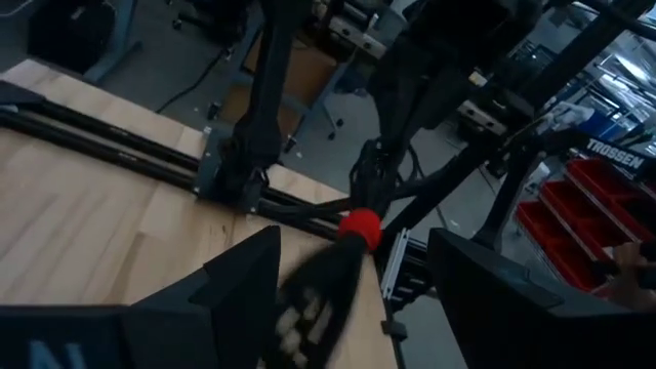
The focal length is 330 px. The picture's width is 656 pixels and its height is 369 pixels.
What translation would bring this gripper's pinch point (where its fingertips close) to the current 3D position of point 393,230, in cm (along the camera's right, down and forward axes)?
(12.9, 7.5, 62.8)

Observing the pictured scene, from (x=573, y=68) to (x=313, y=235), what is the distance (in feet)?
1.766

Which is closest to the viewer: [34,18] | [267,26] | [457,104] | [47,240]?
[457,104]

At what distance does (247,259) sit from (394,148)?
168 millimetres

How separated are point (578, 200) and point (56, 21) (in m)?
4.445

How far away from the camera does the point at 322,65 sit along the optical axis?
2.159 meters

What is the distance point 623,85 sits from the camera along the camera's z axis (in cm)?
422.2

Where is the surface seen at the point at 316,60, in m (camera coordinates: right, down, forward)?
(-0.092, -0.821, 2.145)

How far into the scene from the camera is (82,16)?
5.892 feet

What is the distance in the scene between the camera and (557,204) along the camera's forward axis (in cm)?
343.3

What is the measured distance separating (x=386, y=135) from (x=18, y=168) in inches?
20.86

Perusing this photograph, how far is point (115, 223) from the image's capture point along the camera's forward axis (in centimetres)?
48.3

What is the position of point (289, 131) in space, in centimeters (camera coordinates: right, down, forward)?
(-30.8, -42.3, 250.8)

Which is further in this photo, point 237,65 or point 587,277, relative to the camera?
point 587,277

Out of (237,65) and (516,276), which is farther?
(237,65)

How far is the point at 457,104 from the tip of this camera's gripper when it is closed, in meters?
0.189

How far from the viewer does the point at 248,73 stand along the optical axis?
7.108ft

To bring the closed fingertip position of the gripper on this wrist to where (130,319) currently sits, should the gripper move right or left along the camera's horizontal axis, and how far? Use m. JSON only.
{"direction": "left", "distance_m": 0.032}

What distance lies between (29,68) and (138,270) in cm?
45.2

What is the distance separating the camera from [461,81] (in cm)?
24.9

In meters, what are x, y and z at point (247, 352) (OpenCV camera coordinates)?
(-0.019, 0.038, 0.077)

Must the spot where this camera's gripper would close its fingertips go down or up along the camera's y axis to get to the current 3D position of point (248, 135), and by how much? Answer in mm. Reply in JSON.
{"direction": "up", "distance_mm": 103}

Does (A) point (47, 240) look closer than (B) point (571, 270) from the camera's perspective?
Yes

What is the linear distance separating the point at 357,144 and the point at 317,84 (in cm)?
118.6

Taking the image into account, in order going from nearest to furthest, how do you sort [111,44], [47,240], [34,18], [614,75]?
[47,240]
[34,18]
[111,44]
[614,75]

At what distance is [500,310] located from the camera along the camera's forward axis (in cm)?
7.1

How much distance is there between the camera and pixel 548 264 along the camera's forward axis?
3.335m
